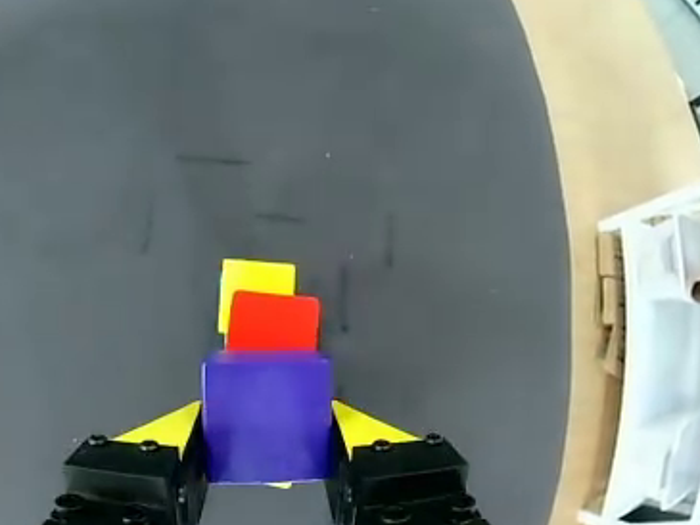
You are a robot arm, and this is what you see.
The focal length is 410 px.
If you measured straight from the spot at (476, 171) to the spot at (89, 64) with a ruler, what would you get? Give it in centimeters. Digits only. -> 31.8
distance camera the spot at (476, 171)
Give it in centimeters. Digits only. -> 30.8
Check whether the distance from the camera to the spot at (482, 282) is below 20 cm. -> no
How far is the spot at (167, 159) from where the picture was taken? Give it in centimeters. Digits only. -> 24.4
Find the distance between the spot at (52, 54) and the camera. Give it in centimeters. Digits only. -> 23.1
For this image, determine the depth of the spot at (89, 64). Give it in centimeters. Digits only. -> 23.9
